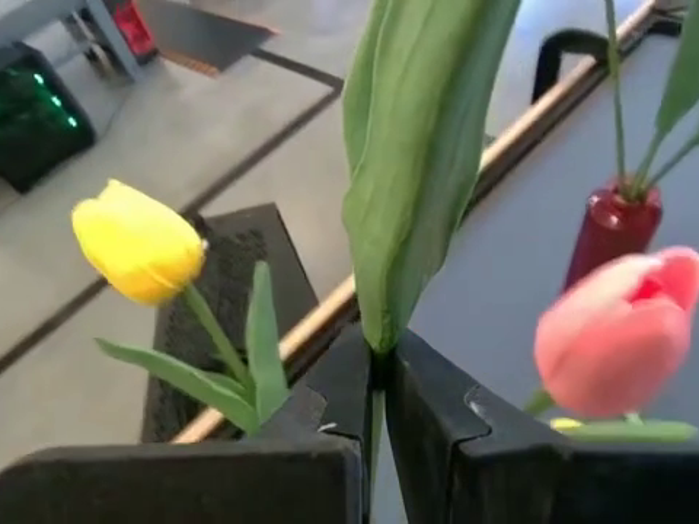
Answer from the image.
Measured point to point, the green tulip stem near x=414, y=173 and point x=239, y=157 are 2.01 m apart.
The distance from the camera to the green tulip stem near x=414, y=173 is 0.08 m.
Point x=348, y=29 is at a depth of 2.44 m.
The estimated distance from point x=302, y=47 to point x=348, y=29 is 0.26 m.
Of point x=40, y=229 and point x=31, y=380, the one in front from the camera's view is point x=31, y=380.
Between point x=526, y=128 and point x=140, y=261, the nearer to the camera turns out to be point x=140, y=261.
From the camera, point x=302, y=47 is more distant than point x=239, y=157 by 0.43 m.
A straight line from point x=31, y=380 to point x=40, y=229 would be 0.75 m long.
